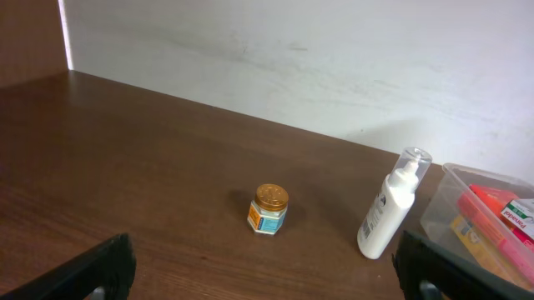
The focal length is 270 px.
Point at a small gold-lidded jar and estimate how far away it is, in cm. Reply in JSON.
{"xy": [268, 209], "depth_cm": 31.1}
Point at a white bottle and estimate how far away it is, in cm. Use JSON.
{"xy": [394, 200], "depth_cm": 29.0}
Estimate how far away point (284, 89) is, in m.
0.61
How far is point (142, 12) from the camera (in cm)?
57.8
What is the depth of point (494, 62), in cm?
52.1
